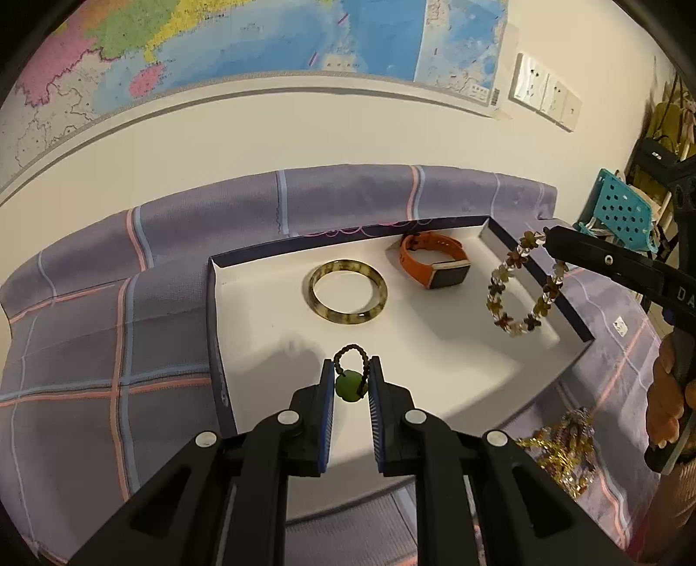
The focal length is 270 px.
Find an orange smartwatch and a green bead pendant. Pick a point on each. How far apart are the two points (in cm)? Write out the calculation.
Orange smartwatch: at (443, 274), depth ≈ 21.5 cm
Green bead pendant: at (349, 382), depth ≈ 12.3 cm
Difference in the image plane ≈ 10.1 cm
Depth difference = 21.5 - 12.3 = 9.2 cm
Distance = √(difference in the image plane² + depth difference²) = √(10.1² + 9.2²) = 13.7 cm
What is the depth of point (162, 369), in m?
0.15
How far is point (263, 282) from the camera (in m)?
0.21
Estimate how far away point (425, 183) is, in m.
0.31
